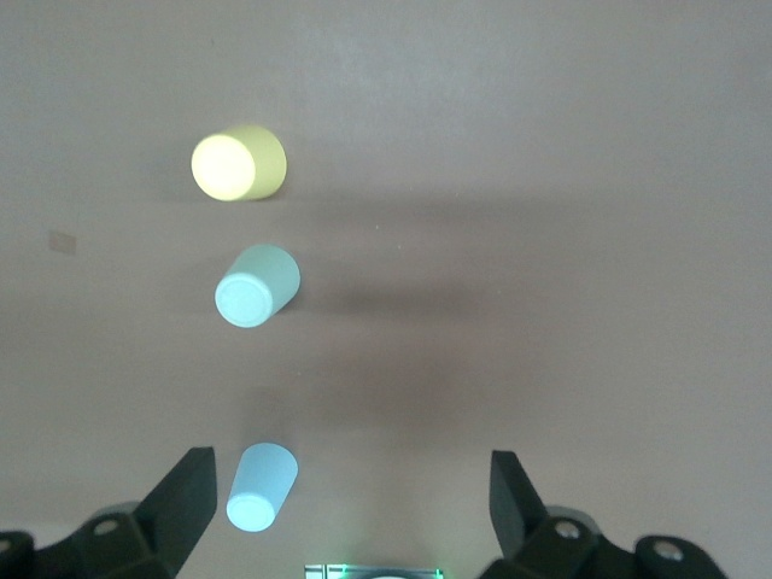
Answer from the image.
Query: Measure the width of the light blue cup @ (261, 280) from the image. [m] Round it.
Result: About 0.06 metres.
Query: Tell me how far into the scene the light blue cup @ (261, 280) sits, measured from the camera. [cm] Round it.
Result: About 44 centimetres.
